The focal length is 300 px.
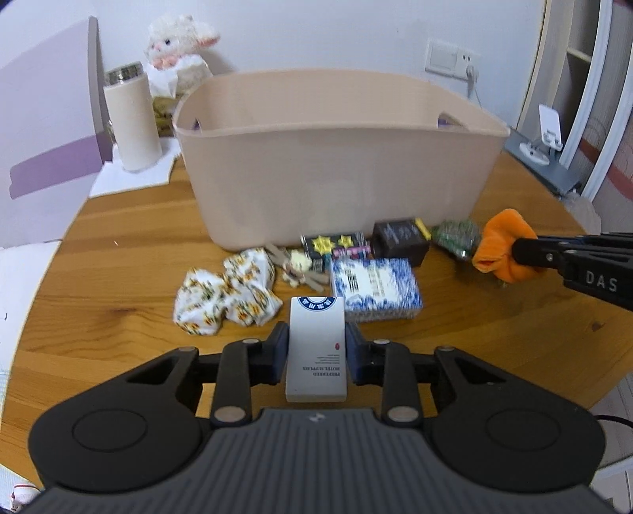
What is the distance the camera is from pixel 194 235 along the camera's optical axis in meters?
0.27

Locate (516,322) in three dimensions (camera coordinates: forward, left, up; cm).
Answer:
(21.5, -17.7, -5.8)

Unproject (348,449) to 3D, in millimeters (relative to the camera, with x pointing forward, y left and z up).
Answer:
(49, -6, -38)

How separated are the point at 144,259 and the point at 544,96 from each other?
1129 millimetres

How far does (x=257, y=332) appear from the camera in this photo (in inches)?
8.07

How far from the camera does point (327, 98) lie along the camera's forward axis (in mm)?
343

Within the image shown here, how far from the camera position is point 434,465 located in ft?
0.14

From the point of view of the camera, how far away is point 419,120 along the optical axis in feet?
1.19

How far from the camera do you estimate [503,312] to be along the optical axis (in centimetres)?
22.3

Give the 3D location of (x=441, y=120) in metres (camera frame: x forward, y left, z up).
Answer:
(0.327, -0.160, 0.177)

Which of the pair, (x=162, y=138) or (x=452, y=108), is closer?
(x=452, y=108)

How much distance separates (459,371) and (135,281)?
0.845 ft

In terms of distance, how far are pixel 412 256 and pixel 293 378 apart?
15.3 centimetres

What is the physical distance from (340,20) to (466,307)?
0.64 meters

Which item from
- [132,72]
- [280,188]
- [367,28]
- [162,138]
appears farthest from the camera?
[367,28]

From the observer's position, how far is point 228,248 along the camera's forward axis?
246 millimetres

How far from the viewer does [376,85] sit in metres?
0.34

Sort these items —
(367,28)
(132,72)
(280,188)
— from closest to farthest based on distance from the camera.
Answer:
(280,188) → (132,72) → (367,28)

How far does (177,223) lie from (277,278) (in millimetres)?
133

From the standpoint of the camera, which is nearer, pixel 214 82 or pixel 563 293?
pixel 563 293

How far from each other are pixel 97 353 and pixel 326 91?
379 mm

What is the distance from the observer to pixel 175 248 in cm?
25.9
